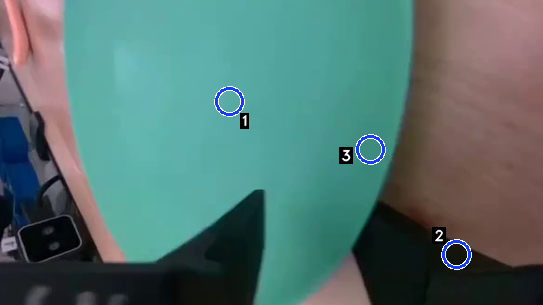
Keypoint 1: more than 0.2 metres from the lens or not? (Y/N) N
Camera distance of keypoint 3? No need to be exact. 0.08 metres
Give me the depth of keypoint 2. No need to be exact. 0.06 metres
